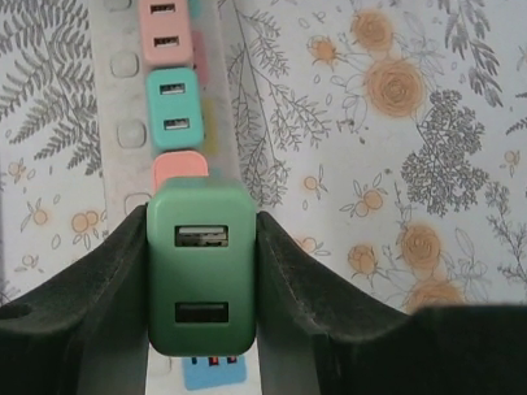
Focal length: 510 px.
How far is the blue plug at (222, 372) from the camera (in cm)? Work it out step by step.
True span ≈ 3.4 cm
Edge pixels: (185, 374), (247, 372)
Apparent span = √((247 - 185)² + (374 - 372)²) = 62 px
Depth = focal length × true span / apparent span = 510 × 3.4 / 62 = 28.0 cm
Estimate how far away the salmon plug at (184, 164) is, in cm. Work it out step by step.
True span ≈ 2.7 cm
Edge pixels: (152, 174), (206, 158)
Apparent span = √((206 - 152)² + (174 - 158)²) = 56 px
Depth = focal length × true span / apparent span = 510 × 2.7 / 56 = 24.6 cm
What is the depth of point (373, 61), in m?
0.346
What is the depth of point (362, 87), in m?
0.342
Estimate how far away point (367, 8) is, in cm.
35.2
